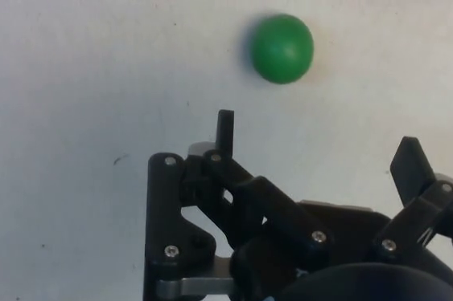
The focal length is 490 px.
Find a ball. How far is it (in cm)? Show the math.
Pixel: (281, 48)
Edge pixels: (256, 72), (304, 24)
Size in pixels = √((304 − 256)² + (72 − 24)²) = 68 px
Actual size ≈ 4.3 cm
Distance from the camera = focal length × actual size / size in pixels = 490 × 4.3 / 68 = 31.0 cm
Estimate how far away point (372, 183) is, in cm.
42.6
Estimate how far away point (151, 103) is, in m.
0.376
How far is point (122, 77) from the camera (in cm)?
36.3
